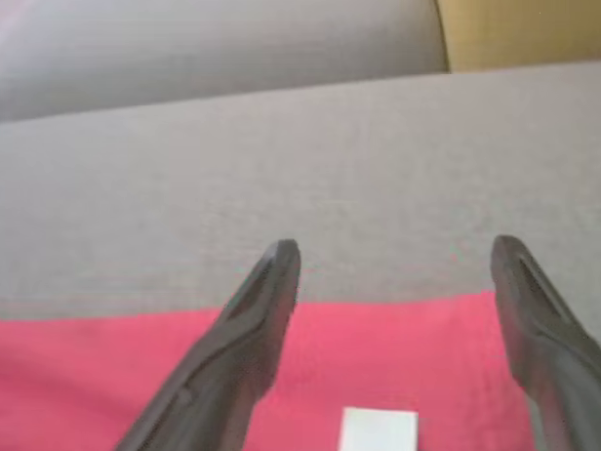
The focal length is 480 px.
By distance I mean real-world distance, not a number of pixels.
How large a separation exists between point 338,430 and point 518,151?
0.643 ft

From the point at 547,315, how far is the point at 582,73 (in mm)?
333

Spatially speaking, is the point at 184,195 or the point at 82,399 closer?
the point at 82,399

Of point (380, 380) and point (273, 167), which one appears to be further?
point (273, 167)

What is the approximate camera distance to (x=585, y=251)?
217 millimetres

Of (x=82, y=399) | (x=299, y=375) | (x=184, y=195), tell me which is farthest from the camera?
(x=184, y=195)

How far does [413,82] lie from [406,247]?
180 millimetres

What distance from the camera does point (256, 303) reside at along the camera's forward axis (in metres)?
0.093

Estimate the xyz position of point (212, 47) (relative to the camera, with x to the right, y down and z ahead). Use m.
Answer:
(-0.093, -0.192, 0.537)

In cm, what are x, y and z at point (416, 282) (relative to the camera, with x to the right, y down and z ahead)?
(5.5, 2.8, 22.7)

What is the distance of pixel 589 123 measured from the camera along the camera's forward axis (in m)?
0.282

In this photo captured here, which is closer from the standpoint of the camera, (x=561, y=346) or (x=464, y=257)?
(x=561, y=346)

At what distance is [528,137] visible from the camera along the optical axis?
28.2 centimetres

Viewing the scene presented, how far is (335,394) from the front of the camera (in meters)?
0.180

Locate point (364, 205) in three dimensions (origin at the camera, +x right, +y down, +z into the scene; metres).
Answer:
(0.036, -0.011, 0.268)

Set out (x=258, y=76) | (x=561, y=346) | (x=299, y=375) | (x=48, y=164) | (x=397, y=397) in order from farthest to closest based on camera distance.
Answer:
(x=258, y=76), (x=48, y=164), (x=299, y=375), (x=397, y=397), (x=561, y=346)

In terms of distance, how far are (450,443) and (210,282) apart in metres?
0.143

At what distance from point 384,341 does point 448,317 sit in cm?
2.7

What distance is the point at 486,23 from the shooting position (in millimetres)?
430

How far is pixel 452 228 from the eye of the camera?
0.798 feet

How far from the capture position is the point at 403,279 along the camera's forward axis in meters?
0.230

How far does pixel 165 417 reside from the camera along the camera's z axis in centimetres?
7.2

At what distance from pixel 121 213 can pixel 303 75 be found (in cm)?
28.8
